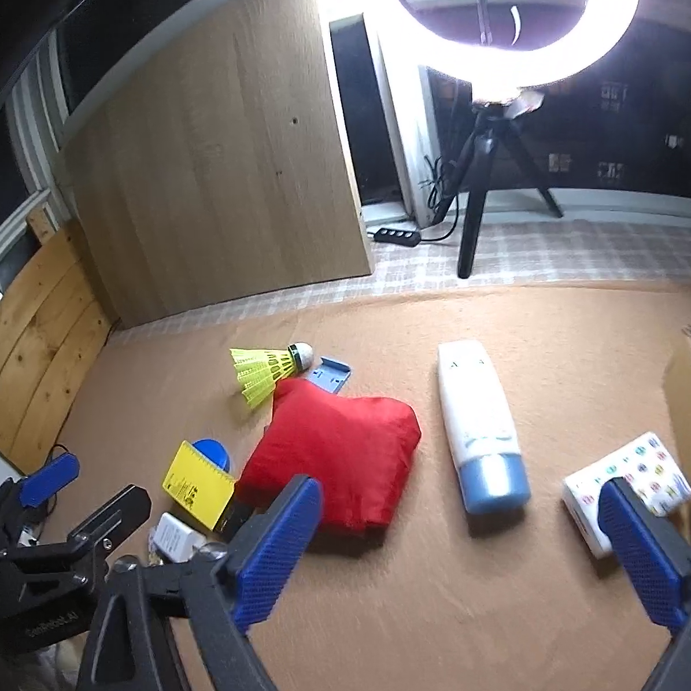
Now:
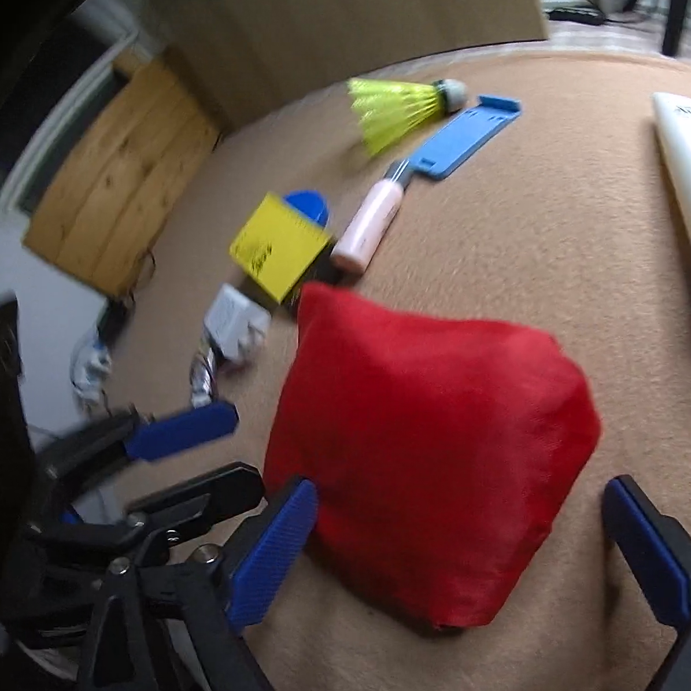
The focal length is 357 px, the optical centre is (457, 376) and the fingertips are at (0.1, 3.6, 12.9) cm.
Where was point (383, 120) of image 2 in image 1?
[259, 389]
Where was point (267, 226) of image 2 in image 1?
[188, 470]
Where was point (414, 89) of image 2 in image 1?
[276, 357]
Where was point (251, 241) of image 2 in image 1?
[179, 481]
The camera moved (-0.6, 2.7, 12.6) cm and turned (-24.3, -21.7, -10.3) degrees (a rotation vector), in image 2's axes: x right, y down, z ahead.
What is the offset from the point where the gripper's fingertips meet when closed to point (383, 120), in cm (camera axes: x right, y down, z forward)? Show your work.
Same point in image 1: (259, 389)
Lens distortion: too large to triangulate
Depth by eye ~ 18.8 cm
Right of the camera ~ -4.9 cm
Down from the camera ~ -17.0 cm
Offset = (right, down, depth) - fingertips = (-4.9, -17.0, 18.8) - (0.1, 3.6, 12.9) = (-5.0, -20.6, 5.9) cm
Between the fingers? no
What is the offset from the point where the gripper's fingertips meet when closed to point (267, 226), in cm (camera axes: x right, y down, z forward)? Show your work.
Same point in image 1: (188, 470)
Lens distortion: too large to triangulate
Depth by eye ~ 20.2 cm
Right of the camera ~ -13.0 cm
Down from the camera ~ -10.2 cm
Offset = (right, down, depth) - fingertips = (-13.0, -10.2, 20.2) - (0.1, 3.6, 12.9) = (-13.1, -13.8, 7.3) cm
Between the fingers? no
